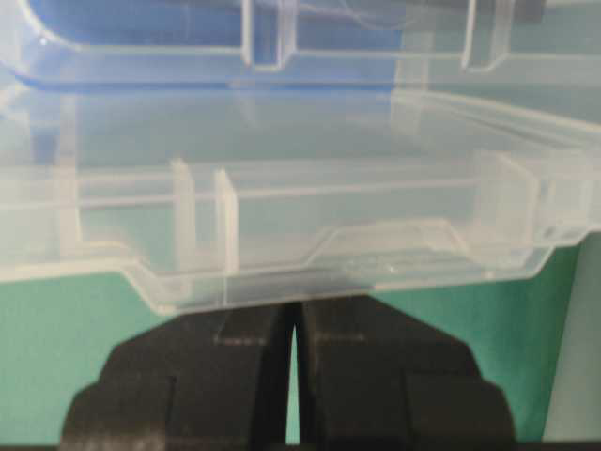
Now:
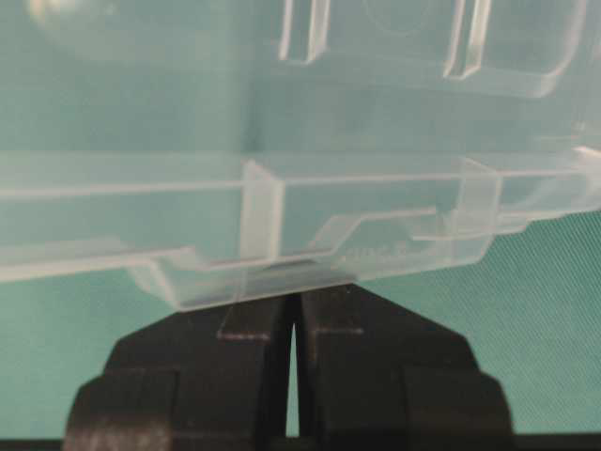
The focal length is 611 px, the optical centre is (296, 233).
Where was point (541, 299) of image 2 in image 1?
out of view
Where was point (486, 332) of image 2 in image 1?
out of view
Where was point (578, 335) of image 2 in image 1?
out of view
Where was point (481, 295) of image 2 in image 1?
out of view
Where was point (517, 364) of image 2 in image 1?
out of view
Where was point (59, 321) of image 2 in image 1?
out of view
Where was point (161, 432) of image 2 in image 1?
on the gripper
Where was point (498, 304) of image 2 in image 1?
out of view
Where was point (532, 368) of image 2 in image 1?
out of view
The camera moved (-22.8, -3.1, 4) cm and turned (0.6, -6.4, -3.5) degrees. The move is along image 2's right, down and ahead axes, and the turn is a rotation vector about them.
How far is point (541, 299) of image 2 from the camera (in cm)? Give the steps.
In image 1: out of view, so can't triangulate
Depth by eye ≈ 23.8 cm
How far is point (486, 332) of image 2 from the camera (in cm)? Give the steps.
In image 1: out of view, so can't triangulate
Depth by eye ≈ 23.9 cm
